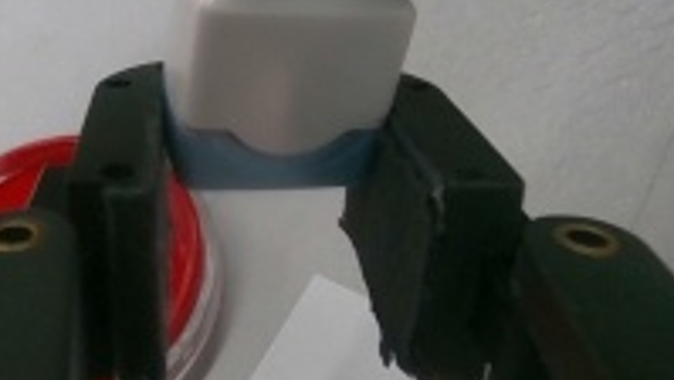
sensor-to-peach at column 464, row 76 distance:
Not visible
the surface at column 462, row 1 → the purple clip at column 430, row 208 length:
No purple clip in view
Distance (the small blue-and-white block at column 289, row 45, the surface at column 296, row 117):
1.0 cm
